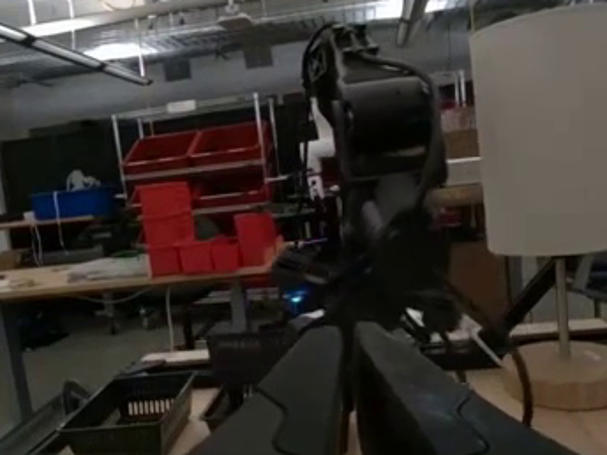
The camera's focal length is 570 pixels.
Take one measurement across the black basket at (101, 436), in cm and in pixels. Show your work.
Actual size ≈ 13.8 cm
Edges: (73, 415), (187, 415)
Size in pixels = 187 − 73 = 114 px
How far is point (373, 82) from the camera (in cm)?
44.9
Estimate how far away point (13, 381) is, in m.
2.716
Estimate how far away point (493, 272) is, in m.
2.360
